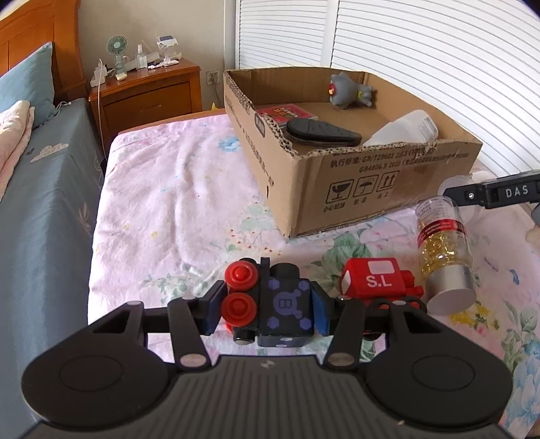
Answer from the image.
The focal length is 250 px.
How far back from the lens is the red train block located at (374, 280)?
14.1 cm.
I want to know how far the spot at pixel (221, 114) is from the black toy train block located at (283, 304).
31.5 cm.
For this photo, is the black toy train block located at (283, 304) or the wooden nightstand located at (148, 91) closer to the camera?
The black toy train block.
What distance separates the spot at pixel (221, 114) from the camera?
34.8 cm.
